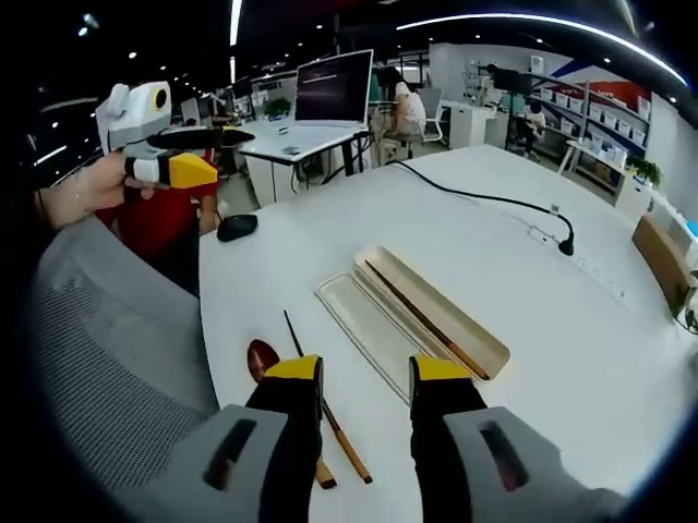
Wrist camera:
From where this photo was taken, how far away is the spoon at (262,355)?
A) 11.0 cm
B) 22.8 cm
C) 47.0 cm
=> B
Straight-line distance, the loose chopstick at (349,452) to the cutlery case at (474,351)?
A) 11.5 cm
B) 24.5 cm
C) 35.8 cm
D) 16.8 cm
=> D
Give the depth of the black mouse at (237,226) relative to the camera.
A) 26.8 cm
B) 16.7 cm
C) 69.4 cm
D) 43.1 cm
=> D
Find the depth of the loose chopstick at (349,452).
A) 10.3 cm
B) 23.7 cm
C) 15.6 cm
D) 6.8 cm
=> C
What depth does the camera see the cutlery case at (474,351) at?
A) 11.3 cm
B) 21.6 cm
C) 3.1 cm
D) 5.9 cm
=> B
